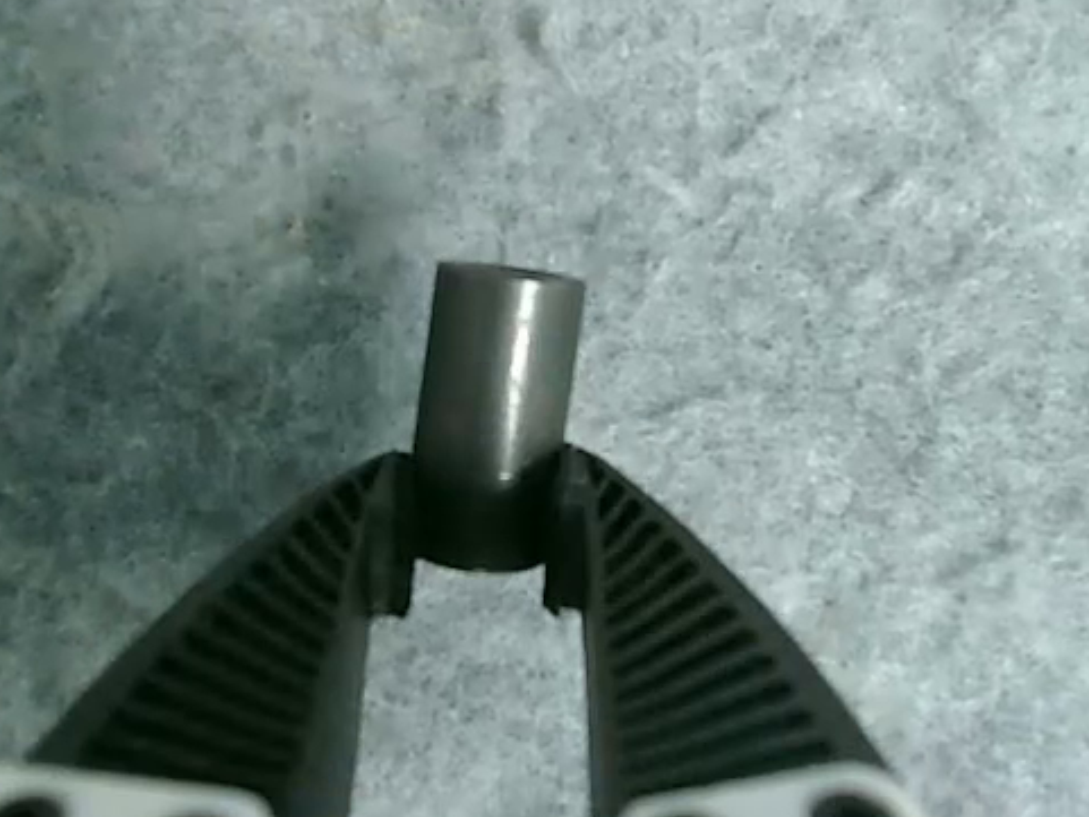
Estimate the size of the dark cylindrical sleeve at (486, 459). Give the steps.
True size ~ 3.7 cm
Edge pixels: (472, 568), (512, 267)
Size in the image = sqrt((512 - 472)**2 + (568 - 267)**2) = 304 px
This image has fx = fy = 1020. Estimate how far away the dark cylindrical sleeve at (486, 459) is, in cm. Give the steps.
Depth = focal length * true size / size in the image = 1020 * 3.7 / 304 = 12.4 cm
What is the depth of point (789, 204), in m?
0.19
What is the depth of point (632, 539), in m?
0.11
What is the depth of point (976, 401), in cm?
18.4
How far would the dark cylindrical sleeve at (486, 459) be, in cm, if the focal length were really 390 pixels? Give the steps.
Depth = focal length * true size / size in the image = 390 * 3.7 / 304 = 4.7 cm
